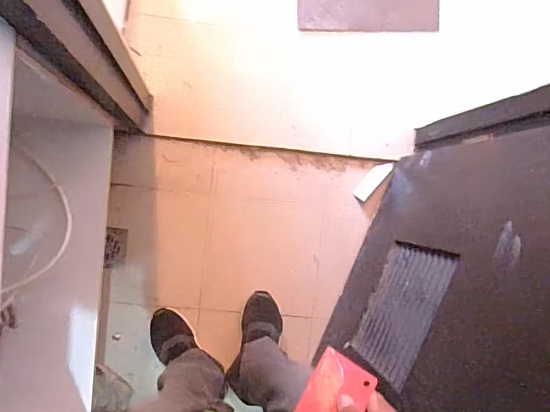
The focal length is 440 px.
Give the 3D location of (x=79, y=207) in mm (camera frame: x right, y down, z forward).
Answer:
(-391, 3, 862)

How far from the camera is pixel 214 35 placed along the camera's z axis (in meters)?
1.112

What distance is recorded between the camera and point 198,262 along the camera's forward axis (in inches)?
44.46

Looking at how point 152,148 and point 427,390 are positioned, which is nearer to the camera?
point 427,390

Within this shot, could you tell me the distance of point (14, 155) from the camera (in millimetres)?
810

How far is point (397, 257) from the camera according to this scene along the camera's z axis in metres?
0.973

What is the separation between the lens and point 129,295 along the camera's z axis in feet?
3.603

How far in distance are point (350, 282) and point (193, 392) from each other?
540 millimetres

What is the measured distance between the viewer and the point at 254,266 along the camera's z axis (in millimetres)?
1169

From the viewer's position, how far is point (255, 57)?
110.7cm

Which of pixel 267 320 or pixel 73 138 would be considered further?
pixel 267 320

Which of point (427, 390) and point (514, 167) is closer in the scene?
point (427, 390)

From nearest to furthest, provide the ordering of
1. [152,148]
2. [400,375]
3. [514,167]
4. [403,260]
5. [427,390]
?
[427,390] < [400,375] < [514,167] < [403,260] < [152,148]

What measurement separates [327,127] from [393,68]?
21.4cm

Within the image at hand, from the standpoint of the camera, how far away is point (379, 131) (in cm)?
116.1

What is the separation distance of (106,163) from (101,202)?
79 millimetres

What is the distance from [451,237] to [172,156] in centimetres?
66.9

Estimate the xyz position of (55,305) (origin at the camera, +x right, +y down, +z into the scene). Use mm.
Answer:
(-438, 199, 846)

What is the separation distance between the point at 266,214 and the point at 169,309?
1.165ft

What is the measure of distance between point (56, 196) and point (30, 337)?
27.8cm

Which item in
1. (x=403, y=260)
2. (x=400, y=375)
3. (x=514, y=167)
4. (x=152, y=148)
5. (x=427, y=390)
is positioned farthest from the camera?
(x=152, y=148)

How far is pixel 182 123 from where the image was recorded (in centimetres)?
107.8

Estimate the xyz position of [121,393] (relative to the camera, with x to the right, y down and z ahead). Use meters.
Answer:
(-0.387, 0.474, 1.060)
